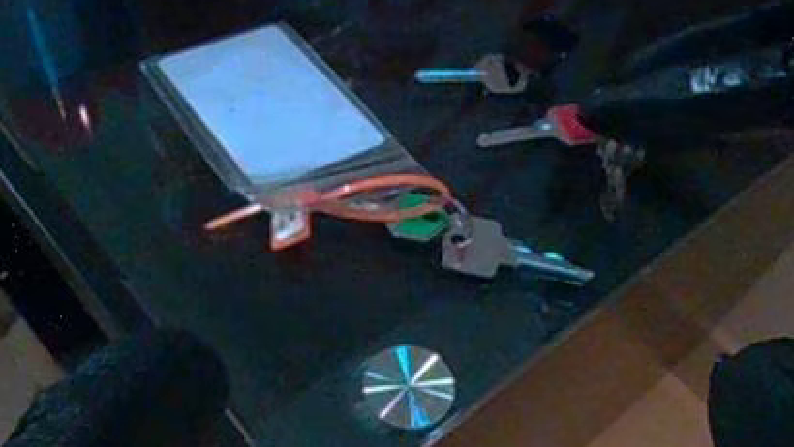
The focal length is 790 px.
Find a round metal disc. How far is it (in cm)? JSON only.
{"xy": [407, 386], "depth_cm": 26.1}
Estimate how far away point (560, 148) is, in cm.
31.1
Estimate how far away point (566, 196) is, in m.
0.300
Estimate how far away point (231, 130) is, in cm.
29.6
